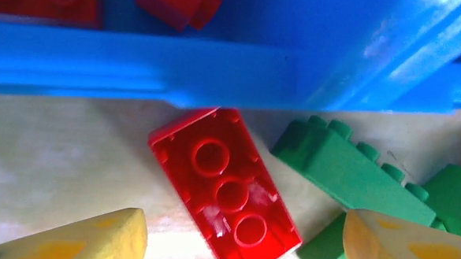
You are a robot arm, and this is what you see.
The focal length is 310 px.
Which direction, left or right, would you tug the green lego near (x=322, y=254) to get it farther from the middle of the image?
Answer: right
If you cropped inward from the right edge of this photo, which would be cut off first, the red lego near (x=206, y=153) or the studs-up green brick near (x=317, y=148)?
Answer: the studs-up green brick
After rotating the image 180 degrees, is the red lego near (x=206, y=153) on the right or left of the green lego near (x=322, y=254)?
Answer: right
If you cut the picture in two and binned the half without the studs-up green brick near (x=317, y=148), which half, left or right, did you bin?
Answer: left
